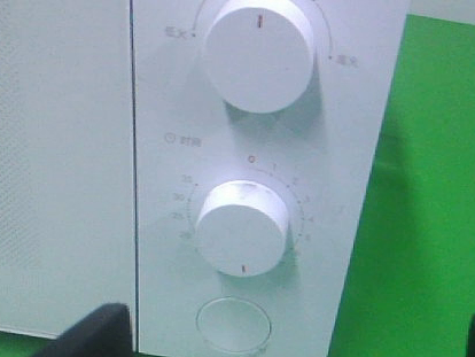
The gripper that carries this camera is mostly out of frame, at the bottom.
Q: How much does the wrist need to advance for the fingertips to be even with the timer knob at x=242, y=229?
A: around 10.0 centimetres
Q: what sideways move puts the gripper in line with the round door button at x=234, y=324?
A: left: 3.0 centimetres
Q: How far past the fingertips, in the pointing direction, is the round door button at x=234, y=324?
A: around 12.5 centimetres
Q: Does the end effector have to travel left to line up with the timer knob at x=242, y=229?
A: yes
